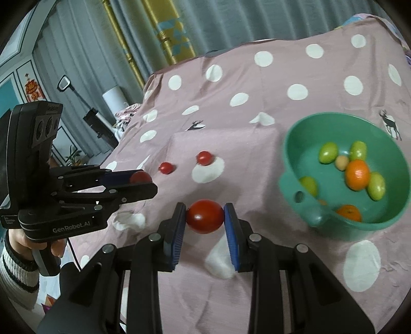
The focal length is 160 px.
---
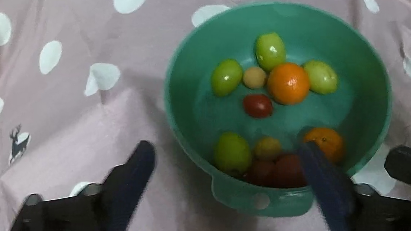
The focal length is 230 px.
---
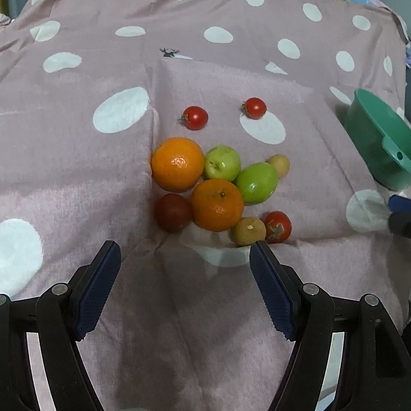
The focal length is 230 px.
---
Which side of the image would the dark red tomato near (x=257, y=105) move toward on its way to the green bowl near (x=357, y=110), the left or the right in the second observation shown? right
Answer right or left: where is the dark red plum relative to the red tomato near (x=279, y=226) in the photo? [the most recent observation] left
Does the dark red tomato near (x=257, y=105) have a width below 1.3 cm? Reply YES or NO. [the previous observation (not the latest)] NO.
